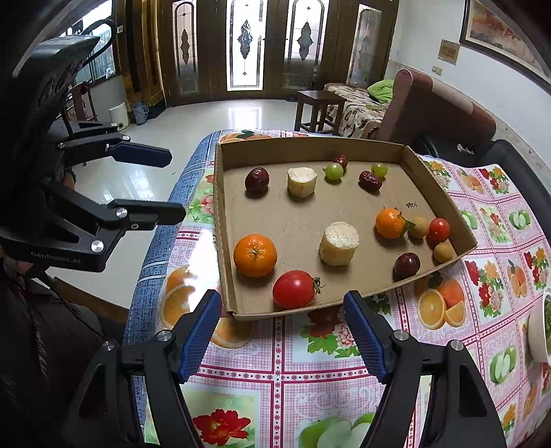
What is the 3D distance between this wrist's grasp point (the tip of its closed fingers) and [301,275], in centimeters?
3.3

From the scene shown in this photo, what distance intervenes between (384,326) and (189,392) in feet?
0.478

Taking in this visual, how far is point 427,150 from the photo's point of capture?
1.007 metres

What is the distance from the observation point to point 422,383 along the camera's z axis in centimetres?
13.1

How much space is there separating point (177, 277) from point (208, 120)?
2514 mm

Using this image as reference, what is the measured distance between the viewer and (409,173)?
293mm

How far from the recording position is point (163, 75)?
200.7 cm

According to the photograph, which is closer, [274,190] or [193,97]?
[274,190]

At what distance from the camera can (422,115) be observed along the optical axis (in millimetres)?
953

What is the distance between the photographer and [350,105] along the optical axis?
162.1 centimetres

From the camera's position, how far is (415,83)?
786 millimetres

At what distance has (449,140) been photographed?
1032mm

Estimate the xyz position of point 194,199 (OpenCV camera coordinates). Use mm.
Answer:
(-101, -44, 229)

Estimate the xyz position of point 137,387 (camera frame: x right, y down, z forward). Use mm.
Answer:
(-119, 124, 111)

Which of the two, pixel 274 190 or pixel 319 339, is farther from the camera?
pixel 274 190

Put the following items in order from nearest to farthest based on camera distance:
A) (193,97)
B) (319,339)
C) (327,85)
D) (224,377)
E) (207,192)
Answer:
(224,377)
(319,339)
(207,192)
(327,85)
(193,97)

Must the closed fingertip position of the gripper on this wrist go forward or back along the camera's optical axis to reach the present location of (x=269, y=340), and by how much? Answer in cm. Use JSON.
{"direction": "forward", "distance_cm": 2.7}

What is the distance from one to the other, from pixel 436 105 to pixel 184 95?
3.100m

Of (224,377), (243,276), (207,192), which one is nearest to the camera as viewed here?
(224,377)

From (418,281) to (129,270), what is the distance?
4.226 feet

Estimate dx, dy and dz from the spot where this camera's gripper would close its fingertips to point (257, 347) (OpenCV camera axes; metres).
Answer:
(-0.020, 0.051, 0.023)

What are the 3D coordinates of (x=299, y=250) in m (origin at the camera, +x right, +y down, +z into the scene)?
(0.017, 0.012, 0.201)

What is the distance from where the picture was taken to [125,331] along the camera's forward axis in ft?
0.464

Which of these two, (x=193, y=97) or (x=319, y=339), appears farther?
(x=193, y=97)

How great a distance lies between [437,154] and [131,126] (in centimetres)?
344.6

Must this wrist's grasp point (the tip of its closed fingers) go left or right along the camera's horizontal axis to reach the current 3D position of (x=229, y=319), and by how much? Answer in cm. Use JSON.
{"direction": "left", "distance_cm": 4.4}

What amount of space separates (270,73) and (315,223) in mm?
3060
